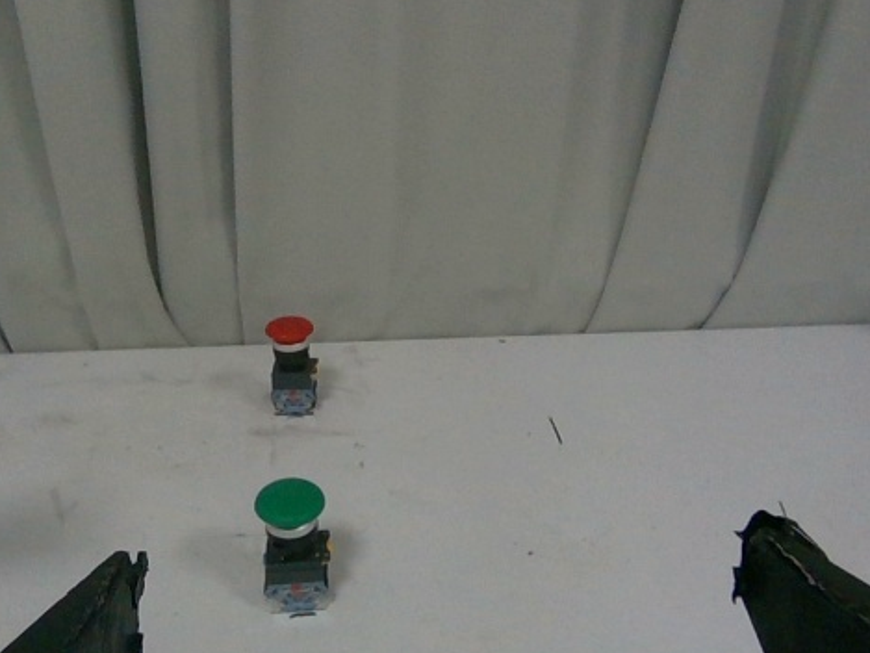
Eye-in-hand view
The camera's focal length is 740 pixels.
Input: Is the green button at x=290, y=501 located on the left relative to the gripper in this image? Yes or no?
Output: yes
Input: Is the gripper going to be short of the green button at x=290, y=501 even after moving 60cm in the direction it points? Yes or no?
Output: no
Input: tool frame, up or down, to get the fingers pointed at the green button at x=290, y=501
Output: down
